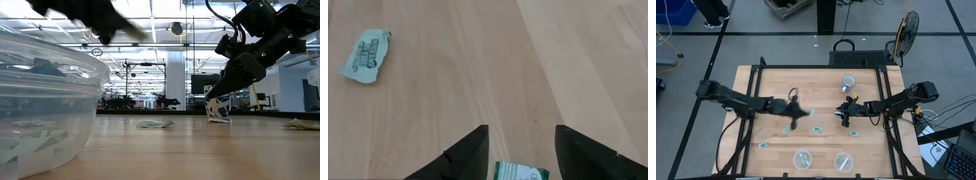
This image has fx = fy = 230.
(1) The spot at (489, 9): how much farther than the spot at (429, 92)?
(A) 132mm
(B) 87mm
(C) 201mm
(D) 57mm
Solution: (D)
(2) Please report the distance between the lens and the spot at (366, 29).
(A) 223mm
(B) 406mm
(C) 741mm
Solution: (A)
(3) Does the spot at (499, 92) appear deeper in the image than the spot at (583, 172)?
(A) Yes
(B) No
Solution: (A)
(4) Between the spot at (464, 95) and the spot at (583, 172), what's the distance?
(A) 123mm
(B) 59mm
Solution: (A)
